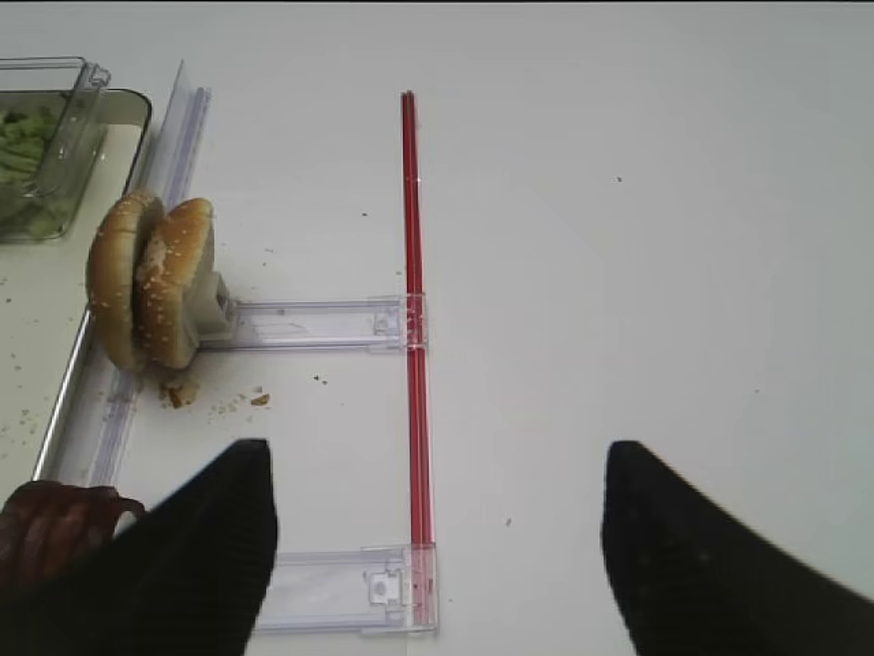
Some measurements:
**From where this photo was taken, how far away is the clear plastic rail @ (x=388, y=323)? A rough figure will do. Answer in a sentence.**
The distance from the camera to the clear plastic rail @ (x=388, y=323) is 16 inches.

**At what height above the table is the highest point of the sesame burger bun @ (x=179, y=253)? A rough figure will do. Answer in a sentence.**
The top of the sesame burger bun @ (x=179, y=253) is 3 inches above the table.

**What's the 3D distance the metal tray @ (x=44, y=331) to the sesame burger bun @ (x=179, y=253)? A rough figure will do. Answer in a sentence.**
The metal tray @ (x=44, y=331) and the sesame burger bun @ (x=179, y=253) are 5 inches apart.

